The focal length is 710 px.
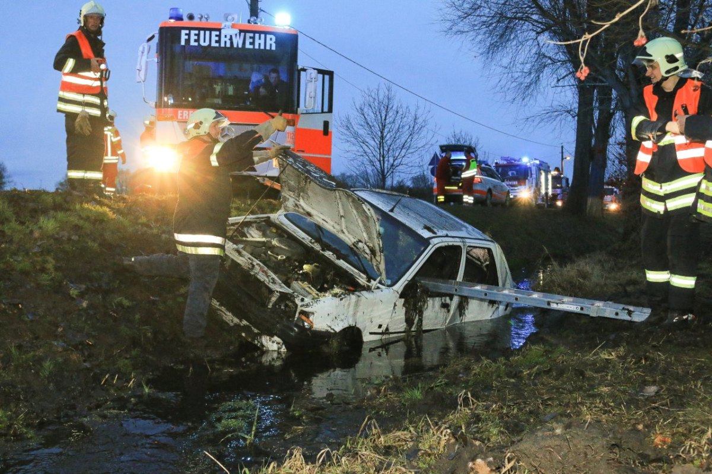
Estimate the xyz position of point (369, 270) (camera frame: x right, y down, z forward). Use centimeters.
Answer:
(13, 32, 691)

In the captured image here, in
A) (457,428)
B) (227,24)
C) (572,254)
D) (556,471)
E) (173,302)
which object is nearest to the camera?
(556,471)

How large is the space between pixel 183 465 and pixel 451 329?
454 cm

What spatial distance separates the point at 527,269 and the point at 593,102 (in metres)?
9.55

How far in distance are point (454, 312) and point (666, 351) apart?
2862 millimetres

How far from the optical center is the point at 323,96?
42.0ft

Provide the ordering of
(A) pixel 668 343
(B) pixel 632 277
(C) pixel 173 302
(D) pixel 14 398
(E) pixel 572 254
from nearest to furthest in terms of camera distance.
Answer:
(D) pixel 14 398 < (A) pixel 668 343 < (C) pixel 173 302 < (B) pixel 632 277 < (E) pixel 572 254

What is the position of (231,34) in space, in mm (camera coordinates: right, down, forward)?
(-2164, -3516, 12320)

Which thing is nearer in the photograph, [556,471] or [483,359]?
[556,471]

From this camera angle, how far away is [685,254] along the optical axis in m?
5.68

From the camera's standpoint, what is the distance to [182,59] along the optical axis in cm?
1220

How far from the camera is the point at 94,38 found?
8.22 meters

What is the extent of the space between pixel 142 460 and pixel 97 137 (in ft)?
18.0

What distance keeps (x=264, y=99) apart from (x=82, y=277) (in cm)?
658

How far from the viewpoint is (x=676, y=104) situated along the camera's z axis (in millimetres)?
5590

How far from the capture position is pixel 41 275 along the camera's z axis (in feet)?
20.6

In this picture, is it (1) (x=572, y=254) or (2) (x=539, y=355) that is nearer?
(2) (x=539, y=355)

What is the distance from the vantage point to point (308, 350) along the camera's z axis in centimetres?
624

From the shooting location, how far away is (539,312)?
31.1ft

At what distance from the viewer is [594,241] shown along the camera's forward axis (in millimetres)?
21641

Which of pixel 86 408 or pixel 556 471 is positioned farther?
pixel 86 408

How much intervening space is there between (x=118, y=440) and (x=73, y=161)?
17.1 ft

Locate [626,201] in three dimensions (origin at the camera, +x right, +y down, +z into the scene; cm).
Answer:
(561, -73, 1477)
